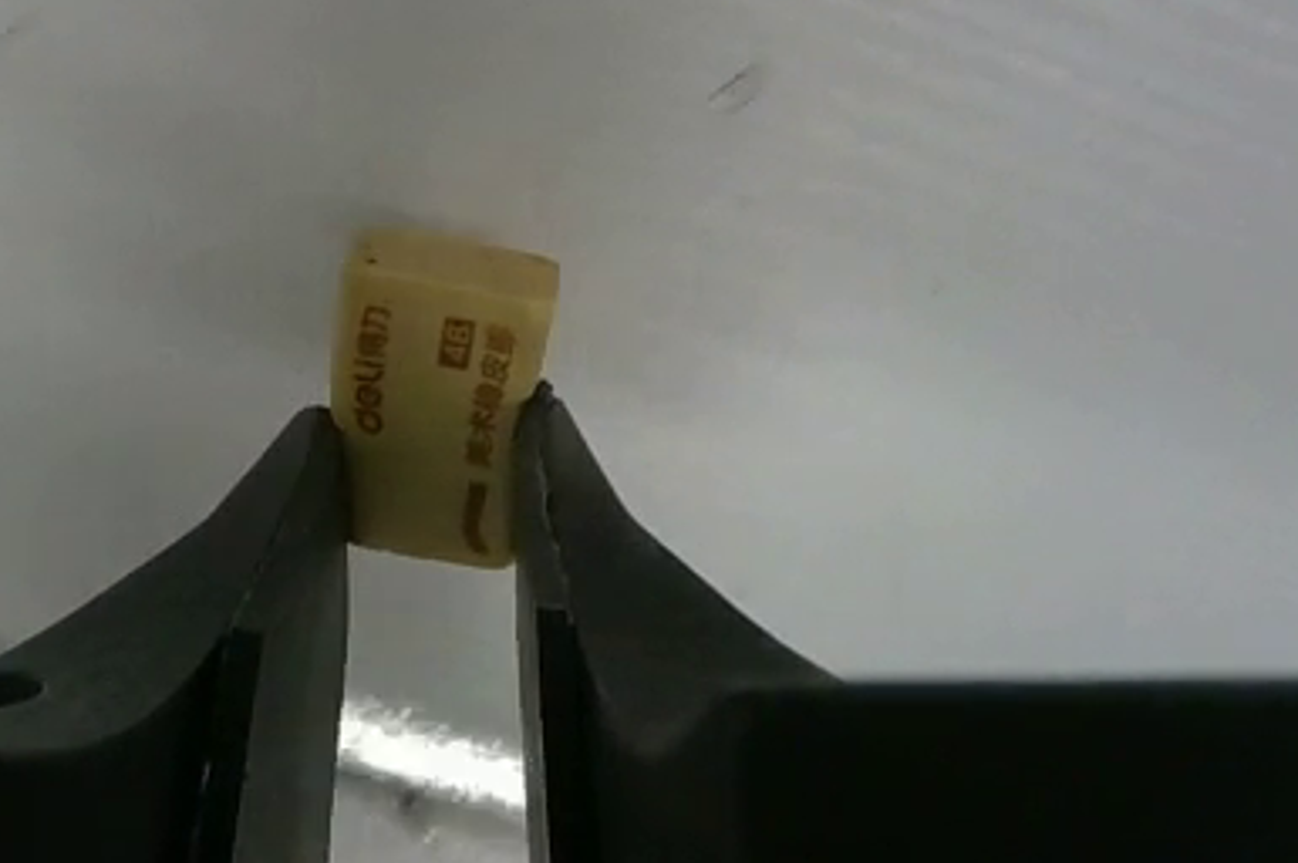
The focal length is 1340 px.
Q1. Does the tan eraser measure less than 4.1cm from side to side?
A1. Yes.

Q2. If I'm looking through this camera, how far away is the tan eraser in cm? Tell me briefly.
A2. The tan eraser lies at roughly 13.7cm from the camera.

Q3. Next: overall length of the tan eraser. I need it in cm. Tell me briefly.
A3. Measured along its longest side, the tan eraser is about 3.4cm.

